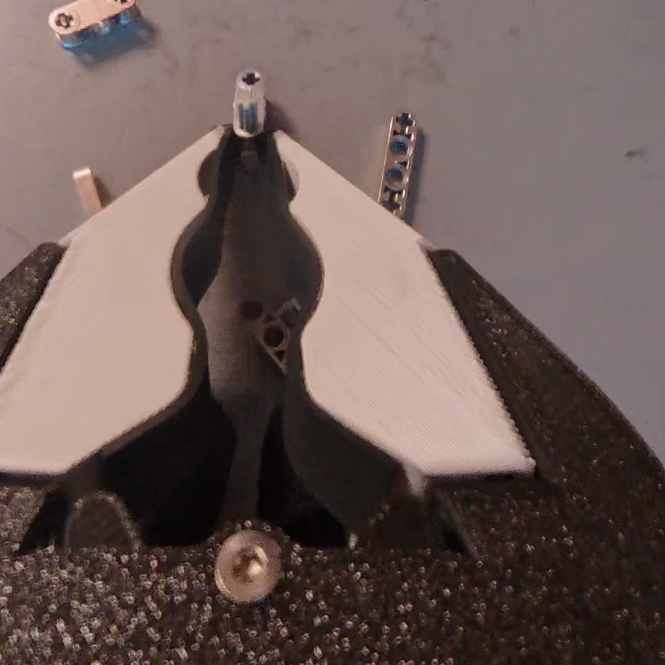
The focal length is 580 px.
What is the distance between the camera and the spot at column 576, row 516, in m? 0.070 metres
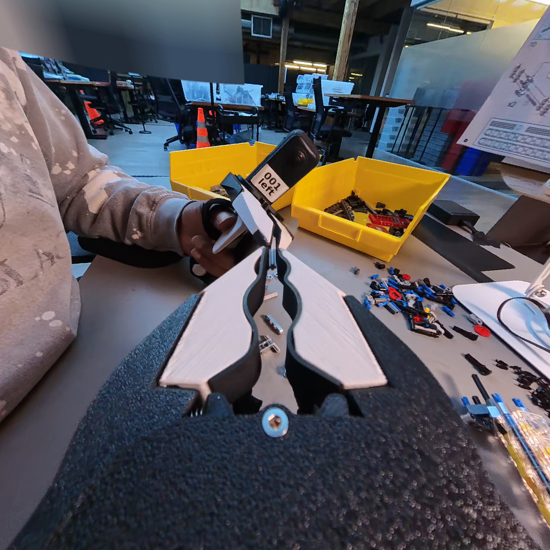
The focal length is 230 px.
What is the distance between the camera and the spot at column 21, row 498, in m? 0.144 metres
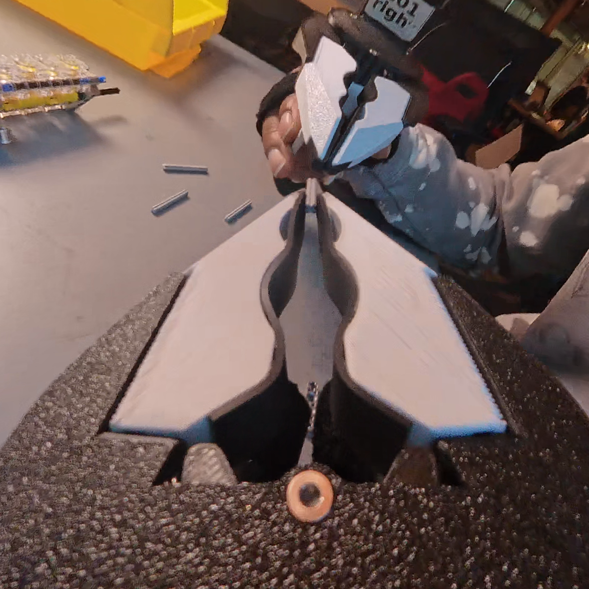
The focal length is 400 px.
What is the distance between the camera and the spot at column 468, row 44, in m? 1.233 metres
